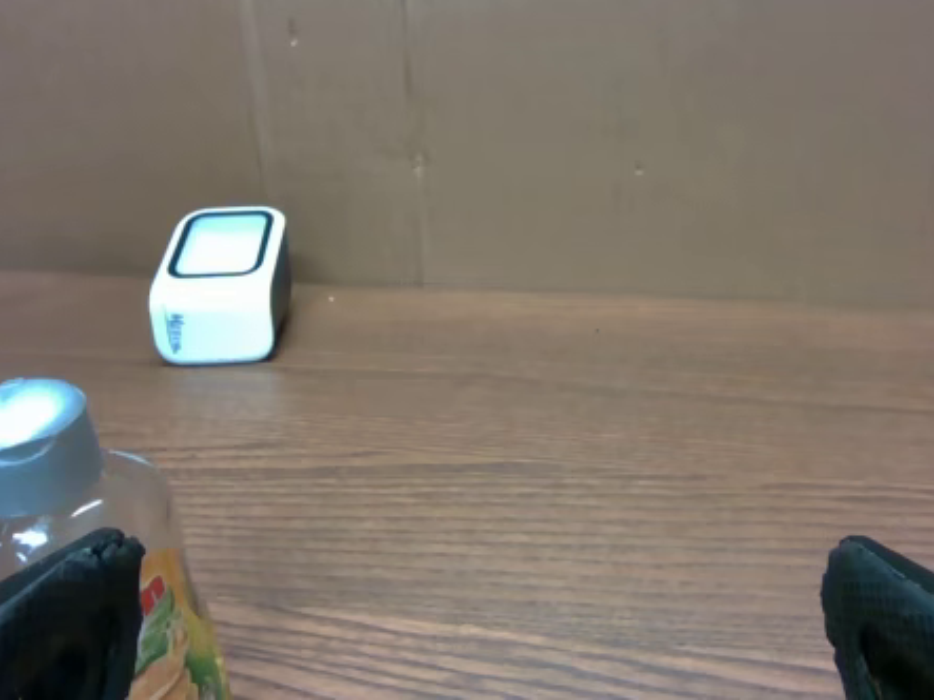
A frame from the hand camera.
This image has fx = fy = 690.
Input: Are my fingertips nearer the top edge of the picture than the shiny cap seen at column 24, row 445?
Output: No.
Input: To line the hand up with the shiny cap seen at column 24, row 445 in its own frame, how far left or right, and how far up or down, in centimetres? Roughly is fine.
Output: 12 centimetres left / 3 centimetres down.
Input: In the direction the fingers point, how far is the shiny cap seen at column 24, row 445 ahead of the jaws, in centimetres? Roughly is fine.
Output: 7 centimetres.
